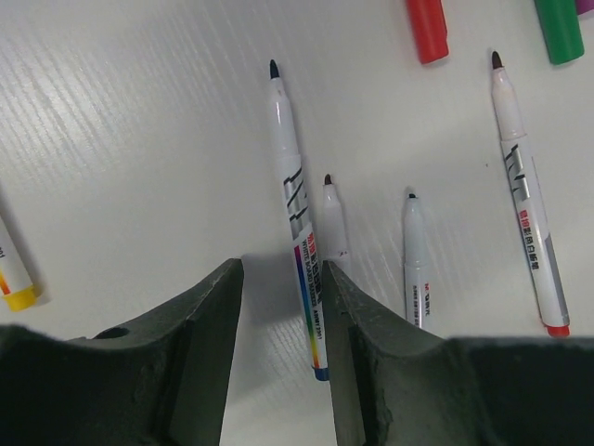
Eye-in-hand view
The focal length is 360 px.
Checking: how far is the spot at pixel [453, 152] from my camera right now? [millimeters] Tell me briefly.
Maybe 154 millimeters.
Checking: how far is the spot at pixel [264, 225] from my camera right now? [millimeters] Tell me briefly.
Maybe 151 millimeters.
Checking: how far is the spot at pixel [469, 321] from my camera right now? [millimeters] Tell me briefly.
Maybe 172 millimeters.
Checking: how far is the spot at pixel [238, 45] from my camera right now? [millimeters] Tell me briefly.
Maybe 136 millimeters.
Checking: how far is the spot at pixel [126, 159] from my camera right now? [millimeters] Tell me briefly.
Maybe 140 millimeters.
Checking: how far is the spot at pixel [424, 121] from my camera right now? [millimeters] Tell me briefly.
Maybe 150 millimeters.
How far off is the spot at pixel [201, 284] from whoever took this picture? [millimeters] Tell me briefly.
Somewhere near 111 millimeters.
